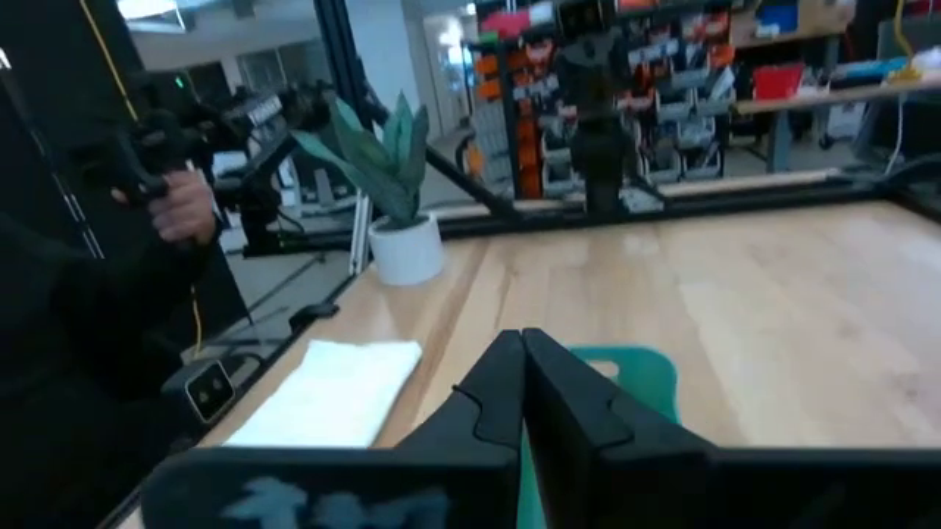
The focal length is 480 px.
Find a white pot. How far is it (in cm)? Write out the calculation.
Location: (406, 249)
Edge pixels: (373, 254), (442, 246)
Span in the image = sqrt((442 - 373)**2 + (254 - 246)**2) = 69 px
Actual span ~ 8.8 cm
Depth = focal length * actual span / span in the image = 480 * 8.8 / 69 = 61.2 cm
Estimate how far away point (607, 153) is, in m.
0.659
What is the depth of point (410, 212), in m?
0.614
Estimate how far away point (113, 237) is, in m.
2.045
